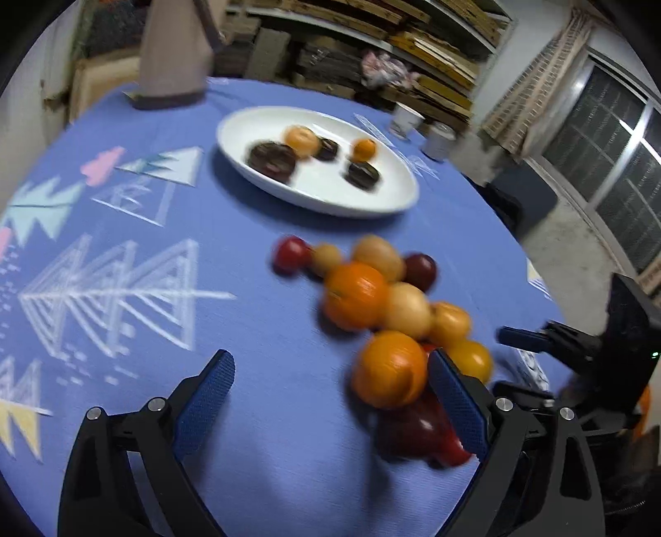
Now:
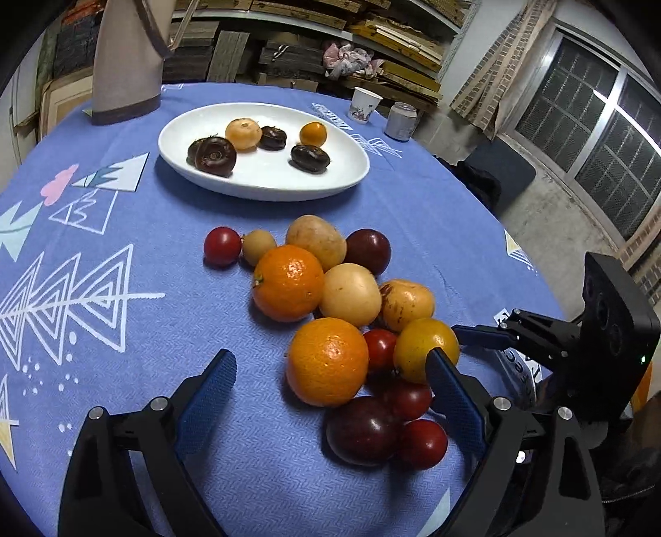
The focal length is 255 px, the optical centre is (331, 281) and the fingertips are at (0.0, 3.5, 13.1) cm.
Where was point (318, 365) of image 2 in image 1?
[390, 373]
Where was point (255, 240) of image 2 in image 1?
[326, 254]
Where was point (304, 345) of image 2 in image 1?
[377, 355]
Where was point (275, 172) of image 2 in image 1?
[332, 186]
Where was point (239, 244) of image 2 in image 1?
[308, 255]
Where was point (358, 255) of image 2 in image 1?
[413, 277]
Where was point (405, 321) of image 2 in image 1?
[450, 339]
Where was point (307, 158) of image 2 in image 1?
[361, 175]
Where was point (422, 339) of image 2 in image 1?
[467, 356]
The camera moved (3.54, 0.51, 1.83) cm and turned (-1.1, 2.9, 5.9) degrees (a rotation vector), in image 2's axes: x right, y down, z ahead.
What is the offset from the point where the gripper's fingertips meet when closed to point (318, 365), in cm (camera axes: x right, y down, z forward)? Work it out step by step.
Match in image 1: (390, 373)
Lens distortion: too large to triangulate
Depth ≈ 11.0 cm
Right of the camera ≈ -0.6 cm
Down from the camera ≈ 3.8 cm
Offset = (right, down, depth) - fingertips = (-0.6, 3.8, 11.0) - (0.0, 3.5, 13.1) = (-0.6, 0.3, -2.1) cm
Would closing now pinch that exact spot? yes
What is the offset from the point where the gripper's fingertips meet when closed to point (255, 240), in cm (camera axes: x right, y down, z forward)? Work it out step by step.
Match in image 1: (326, 254)
Lens distortion: small
With the camera's turn undone = (326, 254) rotated by (1.1, -2.9, -5.9) degrees = (310, 250)
Parallax in x = 310 - 255 = 55 px
Pixels from centre = 310 - 331 = -21 px
Depth = (focal length * move right - pixels from centre * move ahead) / parallax = (255 * 3.54 - (-21) * 1.83) / 55 = (902.7 - (-38.43)) / 55 = 941.13 / 55 = 17.1 cm
Right of the camera ≈ -5.3 cm
Down from the camera ≈ -2.8 cm
Offset = (right, down, depth) - fingertips = (-5.3, -2.8, 17.1) - (0.0, 3.5, 13.1) = (-5.3, -6.3, 4.0) cm
Would closing now pinch that exact spot? no
